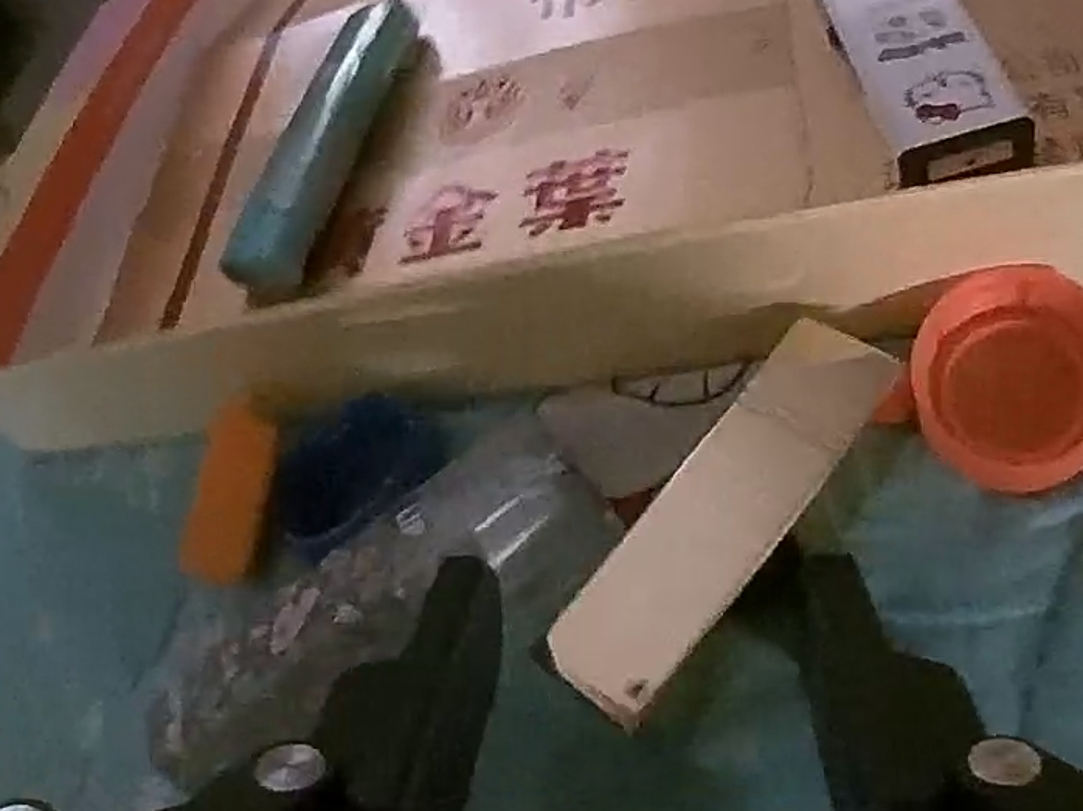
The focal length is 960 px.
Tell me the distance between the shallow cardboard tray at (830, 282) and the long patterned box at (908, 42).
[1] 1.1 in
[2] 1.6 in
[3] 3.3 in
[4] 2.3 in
[4]
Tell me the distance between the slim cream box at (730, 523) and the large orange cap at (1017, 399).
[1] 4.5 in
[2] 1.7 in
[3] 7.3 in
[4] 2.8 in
[2]
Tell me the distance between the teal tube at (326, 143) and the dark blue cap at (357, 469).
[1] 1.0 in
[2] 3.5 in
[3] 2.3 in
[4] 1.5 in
[2]
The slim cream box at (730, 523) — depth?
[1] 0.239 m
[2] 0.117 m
[2]
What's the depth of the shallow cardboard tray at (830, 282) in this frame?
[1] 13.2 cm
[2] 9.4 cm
[1]
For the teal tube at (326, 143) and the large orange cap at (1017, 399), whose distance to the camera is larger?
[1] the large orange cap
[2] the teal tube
[2]
